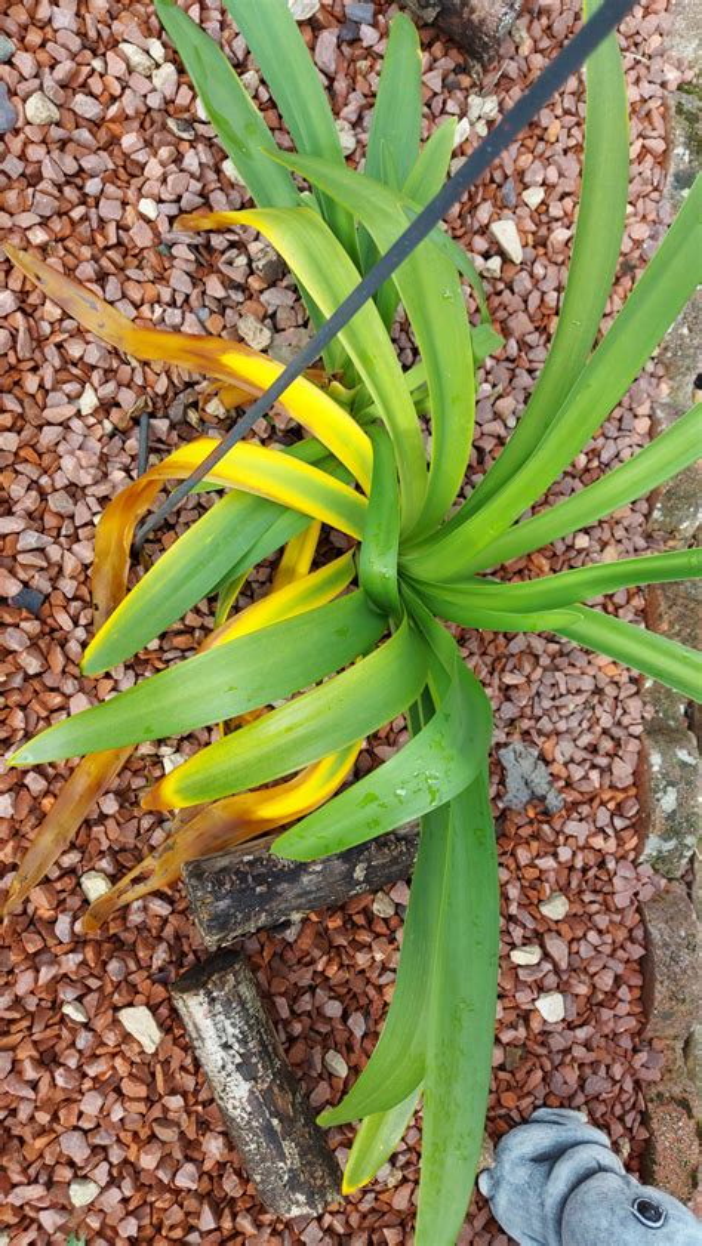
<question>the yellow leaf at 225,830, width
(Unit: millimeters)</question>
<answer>About 30 millimeters.</answer>
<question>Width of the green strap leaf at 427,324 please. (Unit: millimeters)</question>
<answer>Around 33 millimeters across.</answer>
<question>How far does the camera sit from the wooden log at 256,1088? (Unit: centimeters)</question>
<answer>Depth: 90.4 centimeters.</answer>
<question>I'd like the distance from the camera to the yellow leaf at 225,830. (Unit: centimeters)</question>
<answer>89.1 centimeters from the camera.</answer>
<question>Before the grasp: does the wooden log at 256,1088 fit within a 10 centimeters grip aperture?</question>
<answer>Yes</answer>
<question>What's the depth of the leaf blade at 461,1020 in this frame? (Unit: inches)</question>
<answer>Approximately 30.6 inches.</answer>
